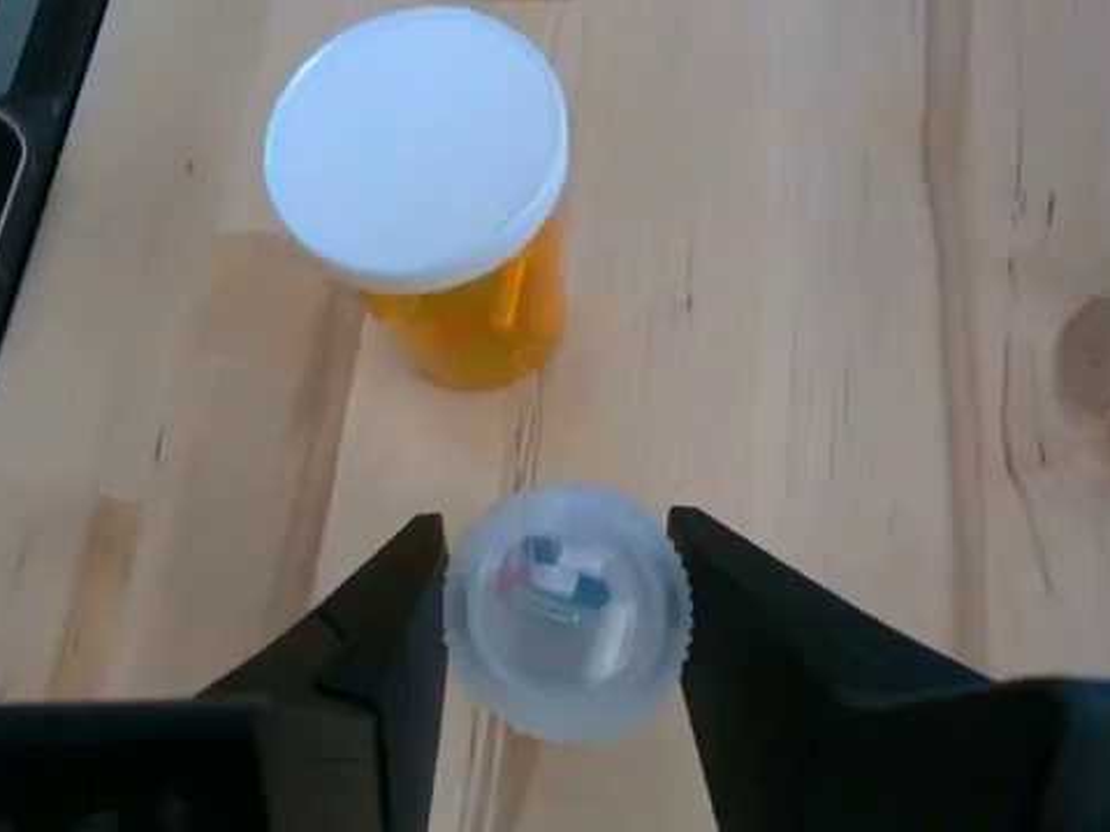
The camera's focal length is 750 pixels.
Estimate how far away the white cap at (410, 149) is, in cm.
11.0
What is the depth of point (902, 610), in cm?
14.2
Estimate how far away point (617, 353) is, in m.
0.163
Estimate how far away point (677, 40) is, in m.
0.179
